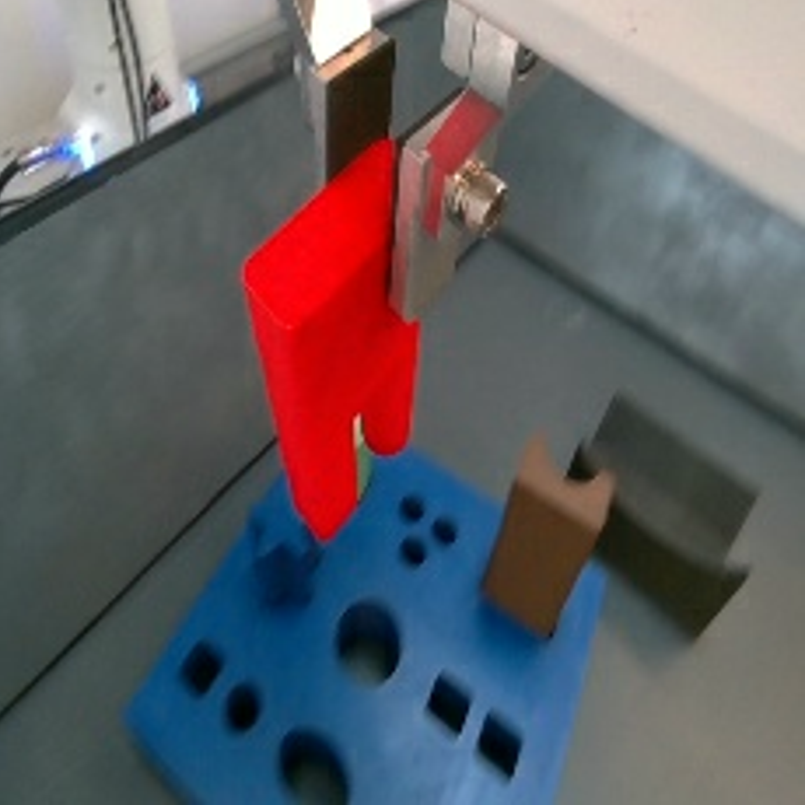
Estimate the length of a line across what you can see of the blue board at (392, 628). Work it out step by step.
Actual size ≈ 26.7 cm
Edges: (183, 628), (593, 628)
Size in pixels = 593 - 183 = 410 px
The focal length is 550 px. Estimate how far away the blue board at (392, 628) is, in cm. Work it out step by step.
Depth = focal length × actual size / size in pixels = 550 × 26.7 / 410 = 35.8 cm
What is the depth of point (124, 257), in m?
0.426
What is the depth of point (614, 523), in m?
0.411
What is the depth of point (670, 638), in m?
0.405
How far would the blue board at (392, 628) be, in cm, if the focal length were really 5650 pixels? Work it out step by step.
Depth = focal length × actual size / size in pixels = 5650 × 26.7 / 410 = 367.9 cm
